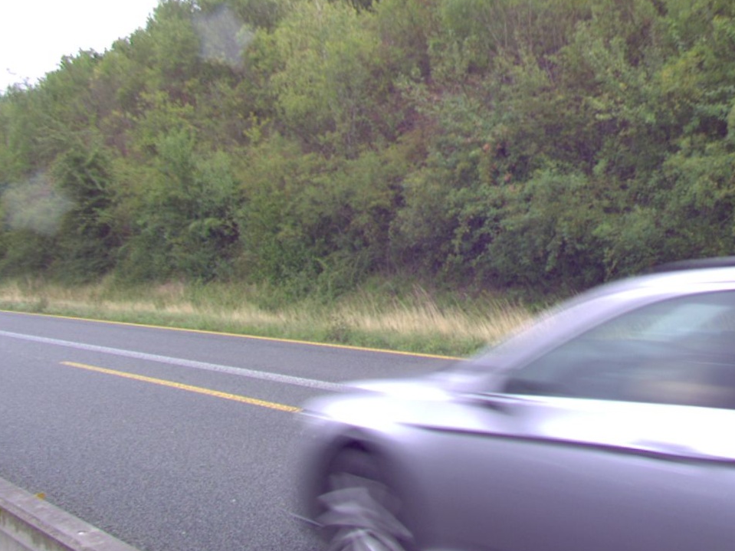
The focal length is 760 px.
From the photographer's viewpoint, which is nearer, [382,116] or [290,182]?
[290,182]

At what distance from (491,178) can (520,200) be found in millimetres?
1910

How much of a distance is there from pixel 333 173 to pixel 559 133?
6932 millimetres

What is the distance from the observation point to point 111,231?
101 feet

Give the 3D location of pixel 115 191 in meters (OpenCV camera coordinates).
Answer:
(-8.83, -2.95, 28.78)

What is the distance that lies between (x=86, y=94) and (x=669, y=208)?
43573mm

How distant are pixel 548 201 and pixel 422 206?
12.2 feet

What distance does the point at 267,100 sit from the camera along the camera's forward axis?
29.6m

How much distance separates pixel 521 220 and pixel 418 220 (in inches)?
127

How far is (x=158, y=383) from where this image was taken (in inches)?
393

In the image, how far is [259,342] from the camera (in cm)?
1452

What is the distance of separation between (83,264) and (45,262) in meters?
5.08

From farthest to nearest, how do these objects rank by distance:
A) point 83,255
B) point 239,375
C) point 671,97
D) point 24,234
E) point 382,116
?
1. point 24,234
2. point 83,255
3. point 382,116
4. point 671,97
5. point 239,375

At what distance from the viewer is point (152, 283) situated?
89.9 ft

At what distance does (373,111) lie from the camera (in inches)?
939

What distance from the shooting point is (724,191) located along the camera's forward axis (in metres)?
11.5

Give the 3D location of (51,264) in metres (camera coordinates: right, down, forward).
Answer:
(-13.14, -0.48, 34.73)

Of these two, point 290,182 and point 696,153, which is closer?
point 696,153

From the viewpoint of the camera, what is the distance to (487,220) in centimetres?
1582

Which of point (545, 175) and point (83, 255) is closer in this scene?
point (545, 175)

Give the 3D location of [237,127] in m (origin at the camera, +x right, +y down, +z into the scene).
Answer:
(-4.81, -5.47, 29.88)

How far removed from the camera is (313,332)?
15.2m

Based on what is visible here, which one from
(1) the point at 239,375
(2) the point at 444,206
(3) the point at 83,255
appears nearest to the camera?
(1) the point at 239,375
